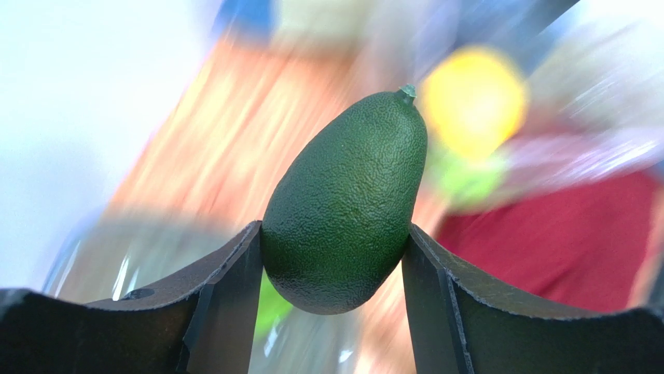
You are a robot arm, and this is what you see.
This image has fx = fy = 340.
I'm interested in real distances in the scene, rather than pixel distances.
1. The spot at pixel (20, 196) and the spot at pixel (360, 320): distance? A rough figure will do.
Straight line: 0.46 meters.
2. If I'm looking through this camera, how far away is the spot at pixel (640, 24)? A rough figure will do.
Approximately 0.38 meters.
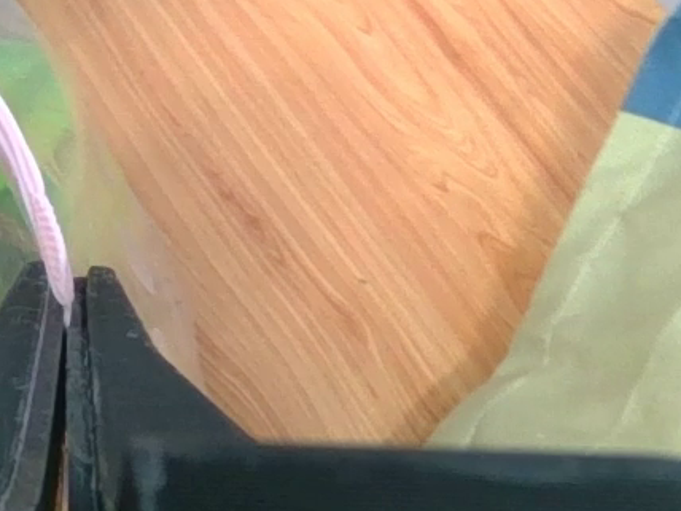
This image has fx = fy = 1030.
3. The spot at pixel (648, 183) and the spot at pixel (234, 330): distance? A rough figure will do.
Straight line: 0.18 meters.
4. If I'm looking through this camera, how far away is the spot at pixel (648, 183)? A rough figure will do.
Approximately 0.46 meters.
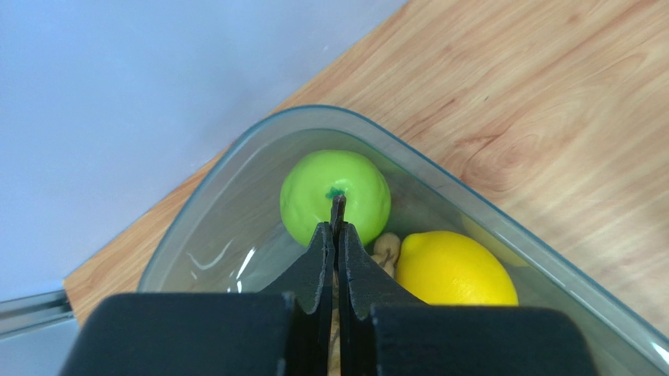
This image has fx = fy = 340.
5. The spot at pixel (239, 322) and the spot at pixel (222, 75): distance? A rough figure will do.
Straight line: 0.25 meters.
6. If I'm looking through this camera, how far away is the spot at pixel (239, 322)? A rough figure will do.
Approximately 0.03 meters.
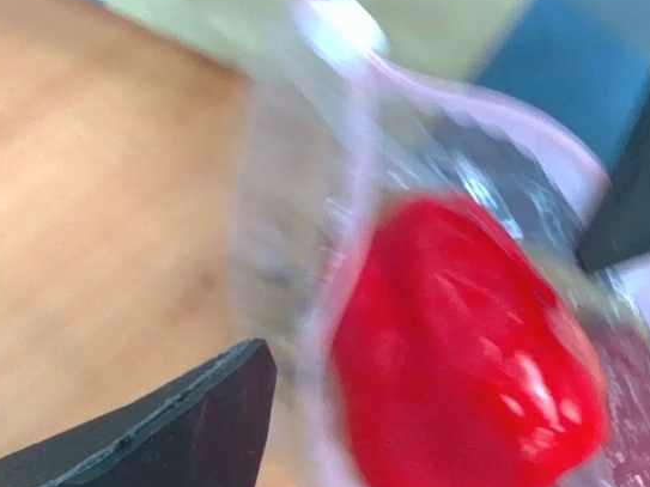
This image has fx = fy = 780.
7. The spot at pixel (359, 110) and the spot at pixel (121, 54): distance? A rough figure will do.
Straight line: 0.36 meters.
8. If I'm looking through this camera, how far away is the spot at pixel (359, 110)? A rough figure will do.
Approximately 0.20 meters.
